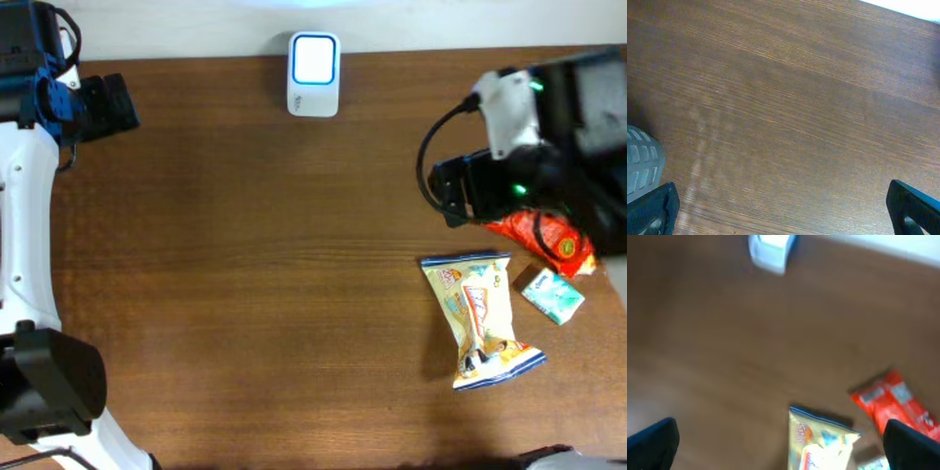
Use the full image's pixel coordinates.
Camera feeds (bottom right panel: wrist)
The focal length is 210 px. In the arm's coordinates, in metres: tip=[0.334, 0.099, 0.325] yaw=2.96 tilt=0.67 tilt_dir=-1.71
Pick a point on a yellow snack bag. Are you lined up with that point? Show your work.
Yellow snack bag: at (824, 444)
Going straight down, the gripper lands at: (786, 410)
Offset right in the image ≈ 0.067 m
Offset up in the image ≈ -0.055 m
Image right, in the arm's axes = (cos(yaw), sin(yaw)) = (cos(2.96), sin(2.96)) = (-0.984, 0.181)
Image up, in the arm's axes = (-sin(yaw), cos(yaw)) = (-0.181, -0.984)
Move = offset right × image right + offset up × image up = 0.067 × (-0.984, 0.181) + (-0.055) × (-0.181, -0.984) = (-0.056, 0.066) m
Target = tip + move = (0.334, 0.099) + (-0.056, 0.066) = (0.278, 0.165) m
Length of the move = √((-0.056)² + 0.066²) = 0.087 m
Lined up (within 0.02 m)? 0.087 ≥ 0.02, so no
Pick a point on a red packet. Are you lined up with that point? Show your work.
Red packet: at (906, 410)
Going straight down, the gripper lands at: (786, 410)
Offset right in the image ≈ 0.214 m
Offset up in the image ≈ 0.001 m
Image right, in the arm's axes = (cos(yaw), sin(yaw)) = (cos(2.96), sin(2.96)) = (-0.984, 0.181)
Image up, in the arm's axes = (-sin(yaw), cos(yaw)) = (-0.181, -0.984)
Move = offset right × image right + offset up × image up = 0.214 × (-0.984, 0.181) + 0.001 × (-0.181, -0.984) = (-0.211, 0.038) m
Target = tip + move = (0.334, 0.099) + (-0.211, 0.038) = (0.123, 0.137) m
Length of the move = √((-0.211)² + 0.038²) = 0.214 m
Lined up (within 0.02 m)? 0.214 ≥ 0.02, so no
